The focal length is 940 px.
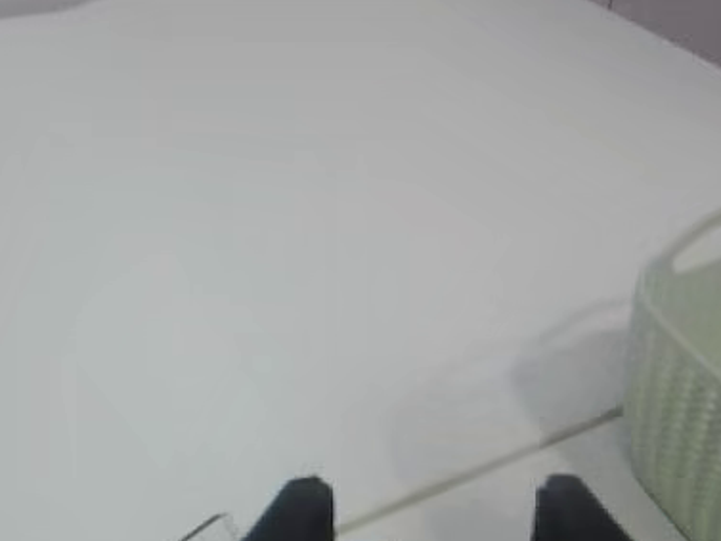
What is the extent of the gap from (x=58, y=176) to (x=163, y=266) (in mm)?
113

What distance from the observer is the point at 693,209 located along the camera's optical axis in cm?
57.2

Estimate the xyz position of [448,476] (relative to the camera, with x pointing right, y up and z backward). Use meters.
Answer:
(0.037, -0.086, -0.389)

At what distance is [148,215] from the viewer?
0.539 m

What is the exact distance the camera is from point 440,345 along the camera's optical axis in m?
0.457

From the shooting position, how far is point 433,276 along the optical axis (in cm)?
50.3

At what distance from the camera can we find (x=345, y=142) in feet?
2.034

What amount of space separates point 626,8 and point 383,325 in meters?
0.695

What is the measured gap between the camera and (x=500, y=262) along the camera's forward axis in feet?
1.691

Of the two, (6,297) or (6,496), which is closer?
(6,496)

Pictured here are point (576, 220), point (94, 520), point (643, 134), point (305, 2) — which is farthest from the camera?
point (305, 2)

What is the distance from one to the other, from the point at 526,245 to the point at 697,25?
2.221 feet

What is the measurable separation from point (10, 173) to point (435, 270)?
0.849 feet

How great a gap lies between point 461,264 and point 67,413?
0.217m

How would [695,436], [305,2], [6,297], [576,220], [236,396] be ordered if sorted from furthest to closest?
[305,2]
[576,220]
[6,297]
[236,396]
[695,436]

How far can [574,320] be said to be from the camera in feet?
1.561

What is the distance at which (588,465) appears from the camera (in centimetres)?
39.5

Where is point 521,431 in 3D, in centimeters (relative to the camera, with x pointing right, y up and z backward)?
(7.1, -7.1, -41.1)

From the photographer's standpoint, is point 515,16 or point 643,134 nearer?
point 643,134

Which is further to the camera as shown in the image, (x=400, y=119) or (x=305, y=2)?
(x=305, y=2)

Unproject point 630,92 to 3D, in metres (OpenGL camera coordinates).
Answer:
(0.203, 0.134, -0.701)

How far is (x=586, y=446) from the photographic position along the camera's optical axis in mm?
404

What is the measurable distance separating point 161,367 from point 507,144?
11.77 inches
